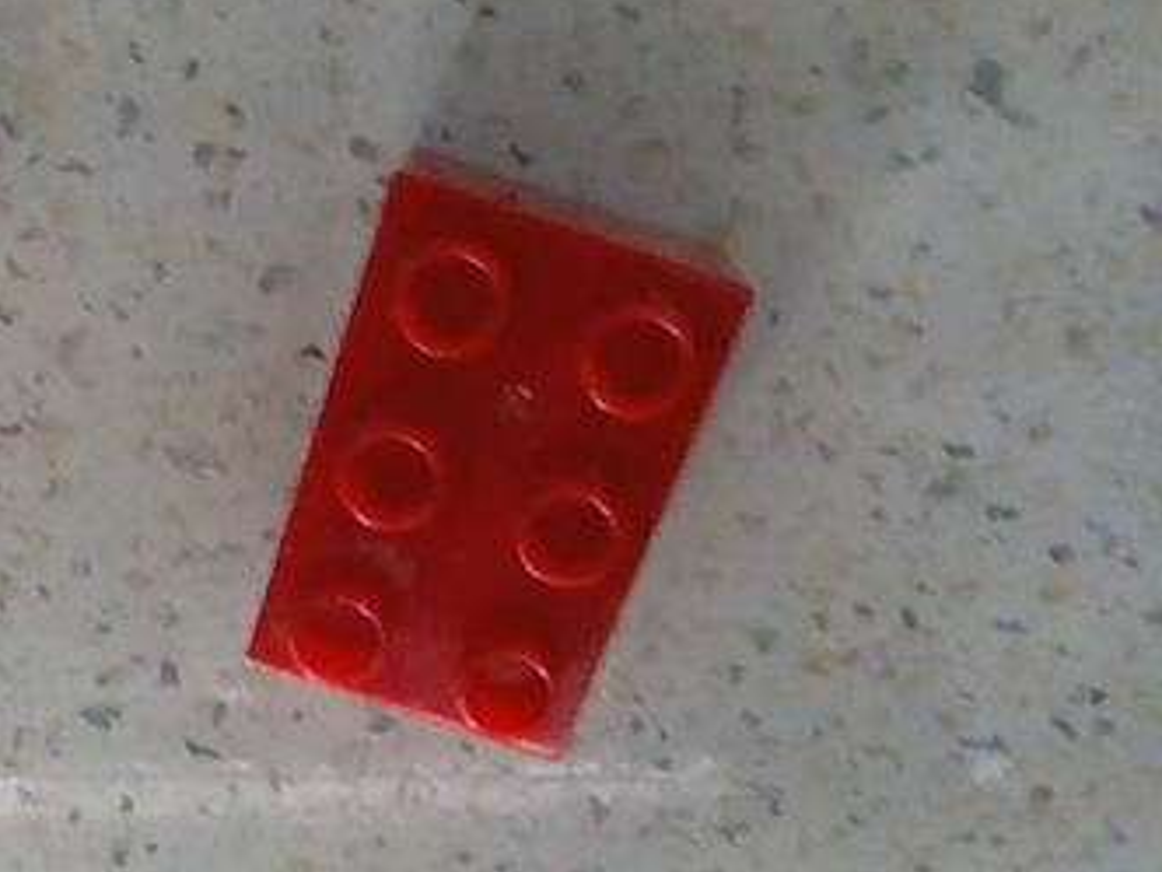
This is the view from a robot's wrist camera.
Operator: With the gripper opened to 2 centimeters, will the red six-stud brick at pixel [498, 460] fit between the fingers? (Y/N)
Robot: N
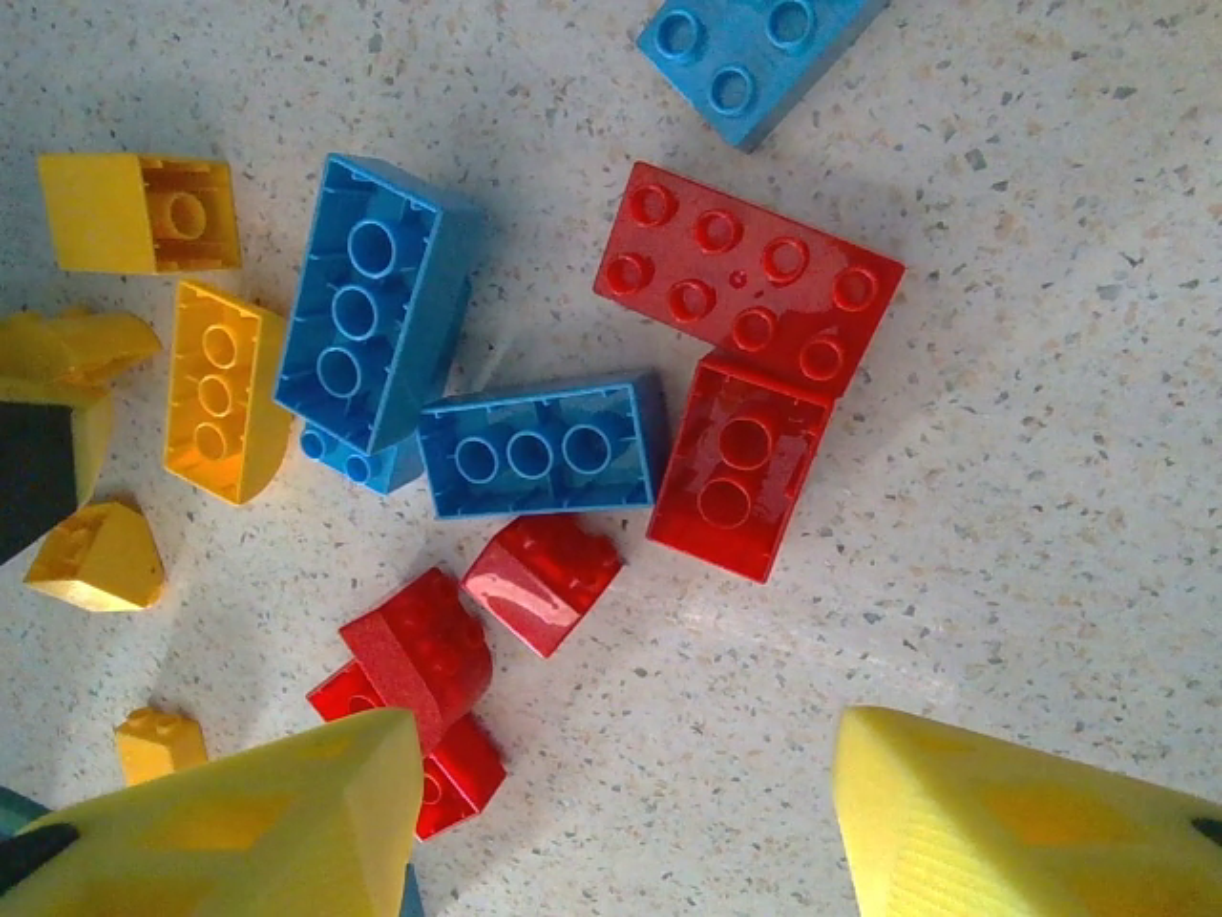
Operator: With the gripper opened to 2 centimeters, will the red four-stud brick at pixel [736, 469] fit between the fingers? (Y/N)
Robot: N
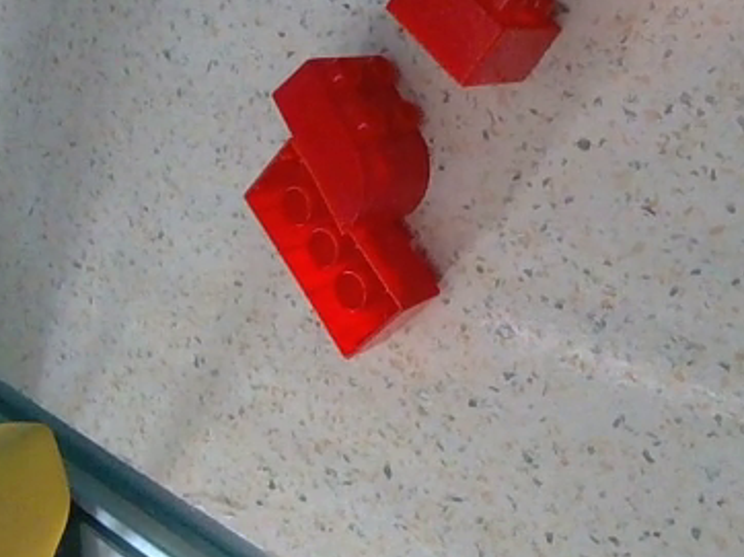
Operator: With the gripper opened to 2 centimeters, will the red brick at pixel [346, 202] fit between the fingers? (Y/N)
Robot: N
